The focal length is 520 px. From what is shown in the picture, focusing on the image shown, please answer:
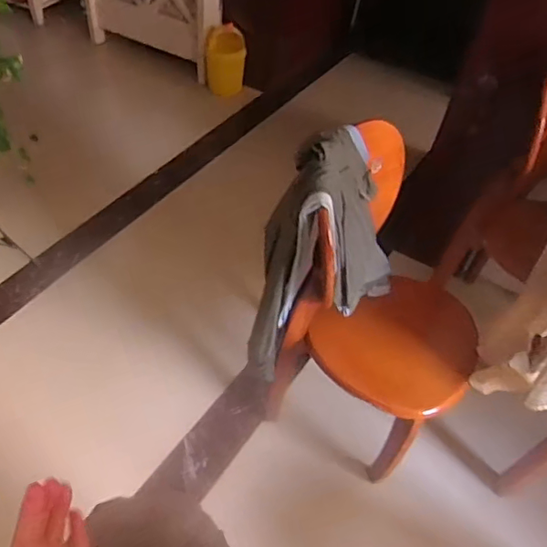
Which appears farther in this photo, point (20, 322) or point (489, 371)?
point (20, 322)

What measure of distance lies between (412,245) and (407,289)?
78.0 cm

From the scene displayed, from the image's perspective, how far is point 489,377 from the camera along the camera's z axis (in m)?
1.219

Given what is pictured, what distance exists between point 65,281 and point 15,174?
1.458 ft

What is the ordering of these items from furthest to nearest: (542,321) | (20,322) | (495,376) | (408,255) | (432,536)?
1. (408,255)
2. (20,322)
3. (432,536)
4. (495,376)
5. (542,321)

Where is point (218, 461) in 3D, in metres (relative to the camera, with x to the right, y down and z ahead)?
(-0.164, 0.561, 1.472)

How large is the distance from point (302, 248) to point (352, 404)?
61.4 cm

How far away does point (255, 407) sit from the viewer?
1565mm

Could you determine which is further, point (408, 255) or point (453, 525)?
point (408, 255)

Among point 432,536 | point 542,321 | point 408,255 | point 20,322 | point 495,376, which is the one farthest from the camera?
point 408,255

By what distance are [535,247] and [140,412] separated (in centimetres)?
142.6

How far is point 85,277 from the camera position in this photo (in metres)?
1.834

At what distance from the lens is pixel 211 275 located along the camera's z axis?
1833 millimetres

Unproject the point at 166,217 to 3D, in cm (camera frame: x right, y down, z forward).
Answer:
(-38.5, -19.3, 183.0)

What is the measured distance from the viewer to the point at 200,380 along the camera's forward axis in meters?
1.887

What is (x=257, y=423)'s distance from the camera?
5.122ft

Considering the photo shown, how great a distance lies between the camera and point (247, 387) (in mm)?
1560

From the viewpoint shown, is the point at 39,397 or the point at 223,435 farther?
the point at 39,397

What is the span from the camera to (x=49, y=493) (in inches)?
13.29

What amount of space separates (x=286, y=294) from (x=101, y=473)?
1.155m

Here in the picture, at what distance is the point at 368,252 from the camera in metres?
1.208

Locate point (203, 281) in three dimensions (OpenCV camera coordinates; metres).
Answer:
(-0.257, 0.034, 1.835)

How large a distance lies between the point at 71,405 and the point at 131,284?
0.505 m
